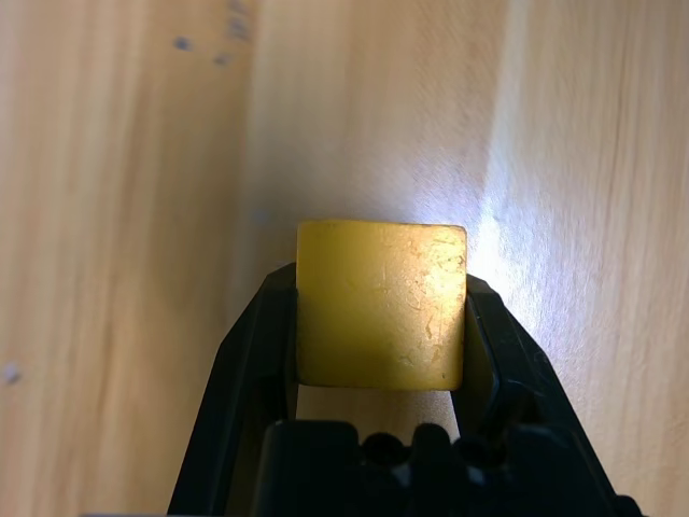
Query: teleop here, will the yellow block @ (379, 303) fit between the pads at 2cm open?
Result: no
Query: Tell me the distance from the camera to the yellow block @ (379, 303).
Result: 9.3cm
